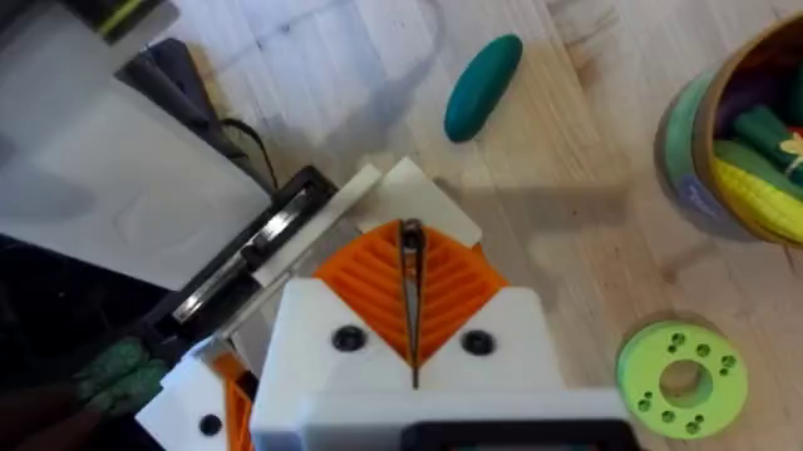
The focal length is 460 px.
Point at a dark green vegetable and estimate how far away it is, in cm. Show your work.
Pixel: (484, 87)
Edges: (448, 137), (513, 33)
Apparent size = √((513 − 448)² + (137 − 33)²) = 123 px
Real size ≈ 9.1 cm
Distance = focal length × real size ÷ apparent size = 460 × 9.1 ÷ 123 = 34.0 cm
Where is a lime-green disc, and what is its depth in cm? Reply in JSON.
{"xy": [681, 367], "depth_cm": 36.2}
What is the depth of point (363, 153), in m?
0.39
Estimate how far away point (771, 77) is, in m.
0.30
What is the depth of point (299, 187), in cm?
19.6
